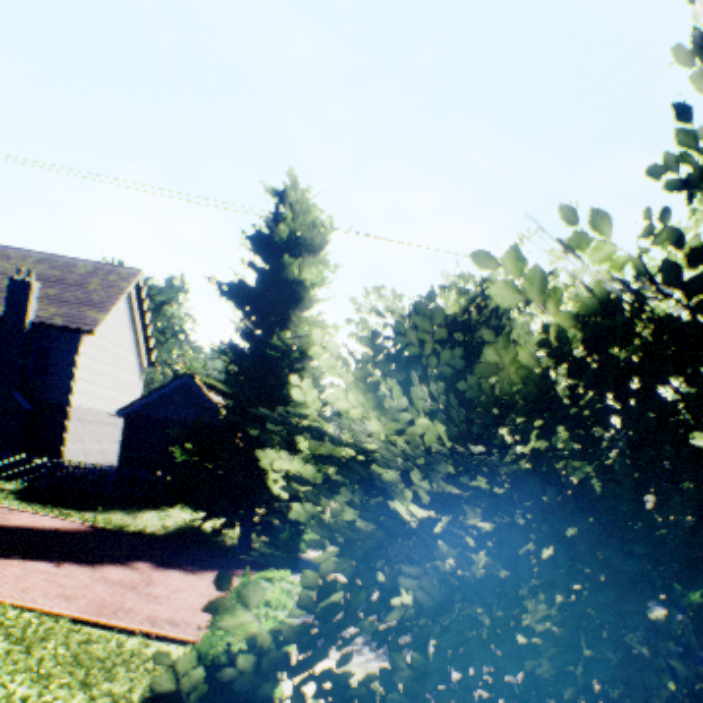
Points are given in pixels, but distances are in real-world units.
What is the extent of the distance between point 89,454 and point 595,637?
34625 mm

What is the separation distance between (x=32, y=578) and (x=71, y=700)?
656cm

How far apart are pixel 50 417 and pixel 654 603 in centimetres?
2794

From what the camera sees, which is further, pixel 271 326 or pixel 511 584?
pixel 271 326

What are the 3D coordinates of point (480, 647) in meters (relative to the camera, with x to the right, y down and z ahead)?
(0.29, 0.67, 1.31)

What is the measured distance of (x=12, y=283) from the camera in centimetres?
3035

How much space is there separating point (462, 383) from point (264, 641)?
70 centimetres

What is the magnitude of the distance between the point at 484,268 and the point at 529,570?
2.16 ft

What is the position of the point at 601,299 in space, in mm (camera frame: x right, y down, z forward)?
(590, -118, 1449)

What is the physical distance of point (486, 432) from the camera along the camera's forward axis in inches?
362

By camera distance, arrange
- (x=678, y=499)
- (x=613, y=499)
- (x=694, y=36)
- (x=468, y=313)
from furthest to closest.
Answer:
(x=468, y=313) → (x=694, y=36) → (x=613, y=499) → (x=678, y=499)

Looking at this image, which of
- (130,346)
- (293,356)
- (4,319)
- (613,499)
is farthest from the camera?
(130,346)

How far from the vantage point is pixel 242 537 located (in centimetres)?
2417

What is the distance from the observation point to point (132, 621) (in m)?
13.2

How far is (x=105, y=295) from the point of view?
1316 inches

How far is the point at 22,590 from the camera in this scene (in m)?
13.7

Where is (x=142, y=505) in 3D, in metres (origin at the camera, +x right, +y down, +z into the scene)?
(-8.49, 6.48, 26.28)

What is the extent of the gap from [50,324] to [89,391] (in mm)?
3565

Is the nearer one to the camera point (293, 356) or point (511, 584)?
point (511, 584)

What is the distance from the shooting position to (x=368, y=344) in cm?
216

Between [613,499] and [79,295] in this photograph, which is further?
[79,295]

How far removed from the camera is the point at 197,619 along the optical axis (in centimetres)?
1431

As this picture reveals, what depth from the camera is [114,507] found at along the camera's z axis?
25581mm
